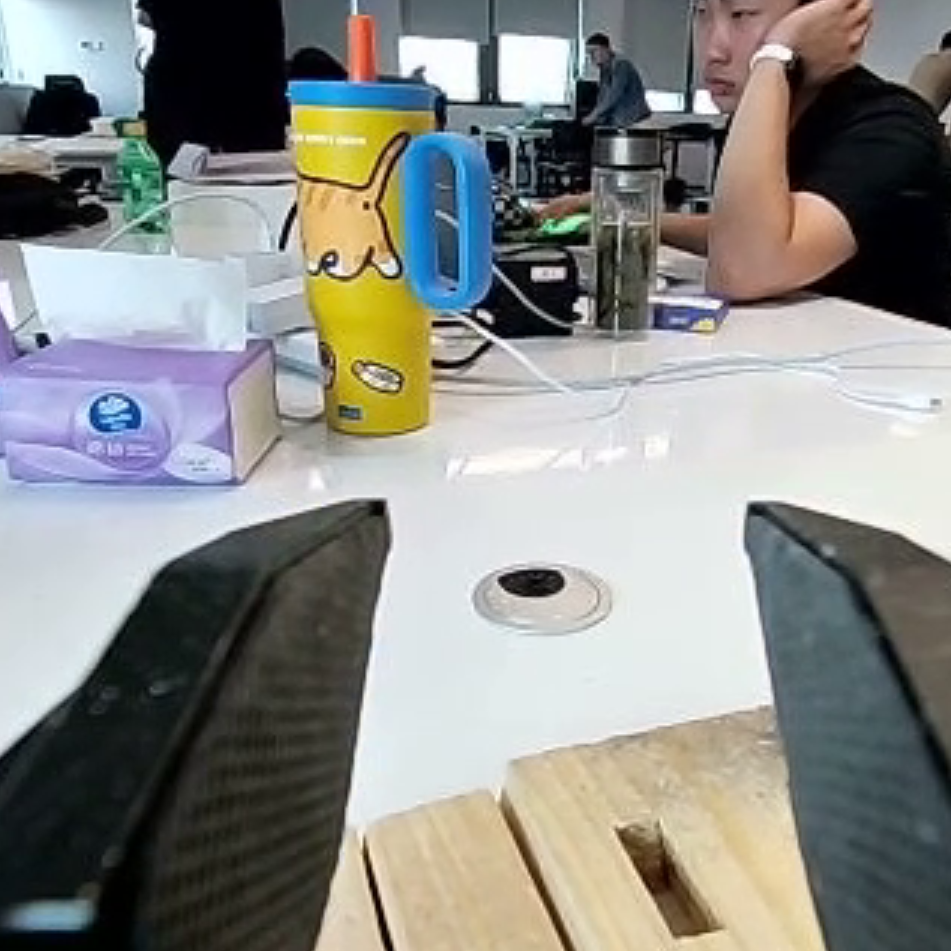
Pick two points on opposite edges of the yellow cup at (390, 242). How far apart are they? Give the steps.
True span ≈ 20.5 cm
Edges: (390, 85), (390, 433)
Apparent span = 433 − 85 = 348 px
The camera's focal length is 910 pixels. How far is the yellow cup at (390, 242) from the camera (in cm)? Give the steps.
Depth = focal length × true span / apparent span = 910 × 20.5 / 348 = 53.6 cm
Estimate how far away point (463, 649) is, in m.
0.348
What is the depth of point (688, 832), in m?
0.228
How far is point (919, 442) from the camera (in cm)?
59.5
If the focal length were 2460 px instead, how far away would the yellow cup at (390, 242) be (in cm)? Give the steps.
Depth = focal length × true span / apparent span = 2460 × 20.5 / 348 = 144.9 cm
